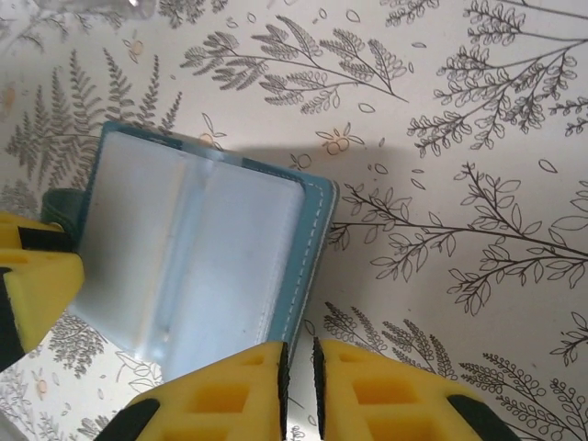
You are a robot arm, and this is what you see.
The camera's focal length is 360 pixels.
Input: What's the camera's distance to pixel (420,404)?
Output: 2.4 inches.
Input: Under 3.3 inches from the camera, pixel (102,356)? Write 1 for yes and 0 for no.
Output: 0
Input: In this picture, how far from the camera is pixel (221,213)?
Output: 5.4 inches.
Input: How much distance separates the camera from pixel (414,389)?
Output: 2.6 inches.
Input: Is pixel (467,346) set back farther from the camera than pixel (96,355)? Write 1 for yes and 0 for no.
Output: 0
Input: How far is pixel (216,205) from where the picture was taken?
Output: 5.5 inches.
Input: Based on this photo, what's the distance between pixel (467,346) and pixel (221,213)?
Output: 3.8 inches.
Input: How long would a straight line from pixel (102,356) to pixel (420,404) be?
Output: 7.3 inches.
